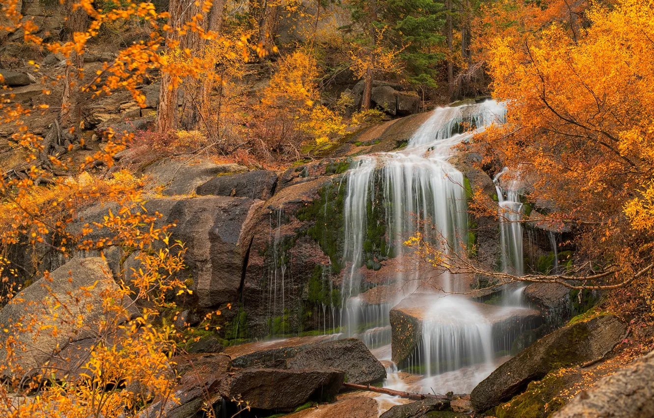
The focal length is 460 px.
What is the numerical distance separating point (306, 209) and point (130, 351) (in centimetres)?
740

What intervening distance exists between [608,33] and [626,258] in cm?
520

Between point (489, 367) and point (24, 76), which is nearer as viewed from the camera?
point (489, 367)

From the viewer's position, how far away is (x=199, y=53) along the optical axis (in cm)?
1562

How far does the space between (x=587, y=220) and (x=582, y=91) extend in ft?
7.09

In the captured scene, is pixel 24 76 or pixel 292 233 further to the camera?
pixel 24 76

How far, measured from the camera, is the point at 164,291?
15.6ft

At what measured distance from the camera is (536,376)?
6027 millimetres

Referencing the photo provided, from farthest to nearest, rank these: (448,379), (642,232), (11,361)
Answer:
(448,379), (642,232), (11,361)

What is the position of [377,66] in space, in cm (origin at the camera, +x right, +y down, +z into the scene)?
(223, -633, 2047)

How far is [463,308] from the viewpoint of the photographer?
30.0ft

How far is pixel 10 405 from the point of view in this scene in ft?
12.9

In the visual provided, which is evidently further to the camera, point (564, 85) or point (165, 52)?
point (165, 52)

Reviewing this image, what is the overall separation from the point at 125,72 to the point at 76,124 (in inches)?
746

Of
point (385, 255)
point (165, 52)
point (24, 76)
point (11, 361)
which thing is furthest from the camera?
point (24, 76)

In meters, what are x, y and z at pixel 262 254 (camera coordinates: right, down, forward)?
(-1.55, 1.10, 11.16)

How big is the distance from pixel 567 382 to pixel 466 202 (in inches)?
230

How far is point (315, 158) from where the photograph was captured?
55.5 ft

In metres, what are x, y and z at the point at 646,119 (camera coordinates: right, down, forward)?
(4.76, -1.33, 6.87)

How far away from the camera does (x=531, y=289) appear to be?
9086 millimetres

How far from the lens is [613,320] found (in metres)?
6.18

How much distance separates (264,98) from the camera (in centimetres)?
1741

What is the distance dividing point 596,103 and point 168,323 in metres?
9.80
